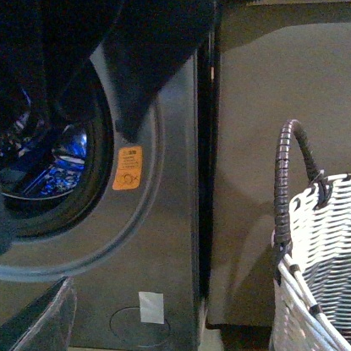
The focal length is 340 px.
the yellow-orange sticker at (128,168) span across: 34 millimeters
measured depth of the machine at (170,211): 480 millimeters
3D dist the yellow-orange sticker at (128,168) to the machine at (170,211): 86 millimeters
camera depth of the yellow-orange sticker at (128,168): 456 millimeters
